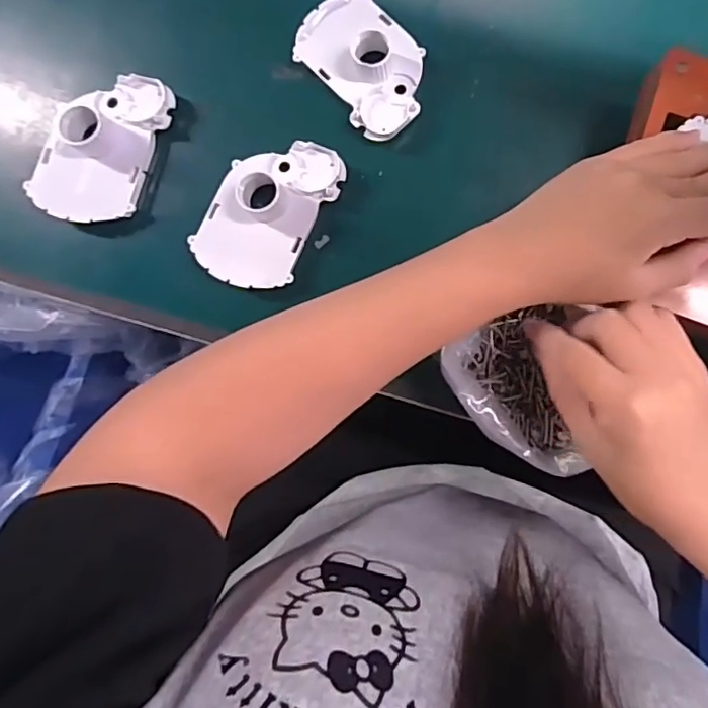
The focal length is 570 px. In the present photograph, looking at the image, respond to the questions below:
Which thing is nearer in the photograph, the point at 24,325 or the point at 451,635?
the point at 451,635

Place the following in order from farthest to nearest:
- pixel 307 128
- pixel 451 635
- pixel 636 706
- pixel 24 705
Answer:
pixel 307 128, pixel 451 635, pixel 636 706, pixel 24 705

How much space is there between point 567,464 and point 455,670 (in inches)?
4.55

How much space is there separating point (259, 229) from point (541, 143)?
0.645 ft

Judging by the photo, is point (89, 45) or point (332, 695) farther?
point (89, 45)

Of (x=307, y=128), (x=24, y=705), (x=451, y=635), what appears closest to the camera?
(x=24, y=705)

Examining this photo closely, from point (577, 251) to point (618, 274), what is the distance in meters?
0.02

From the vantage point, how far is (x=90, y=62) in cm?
39.6

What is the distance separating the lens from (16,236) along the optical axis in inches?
15.60

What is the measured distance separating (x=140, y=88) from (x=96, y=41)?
0.06 metres

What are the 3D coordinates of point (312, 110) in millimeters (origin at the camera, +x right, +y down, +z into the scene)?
(-28, -166, 371)

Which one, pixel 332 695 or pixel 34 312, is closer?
pixel 332 695

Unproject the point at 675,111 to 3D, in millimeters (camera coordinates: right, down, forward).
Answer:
(182, -136, 280)

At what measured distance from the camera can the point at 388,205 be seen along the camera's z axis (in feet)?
1.24

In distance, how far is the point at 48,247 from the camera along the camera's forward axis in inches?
15.50

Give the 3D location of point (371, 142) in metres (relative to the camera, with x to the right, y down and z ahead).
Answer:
(0.012, -0.143, 0.365)

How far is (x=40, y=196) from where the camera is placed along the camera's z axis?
38.8 cm

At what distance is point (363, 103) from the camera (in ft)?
1.18

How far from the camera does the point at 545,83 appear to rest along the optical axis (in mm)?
354

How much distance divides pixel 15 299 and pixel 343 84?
0.25m

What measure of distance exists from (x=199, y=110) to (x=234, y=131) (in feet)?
0.10

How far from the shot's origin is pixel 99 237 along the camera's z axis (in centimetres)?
39.3

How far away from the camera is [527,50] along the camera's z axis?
0.36 m
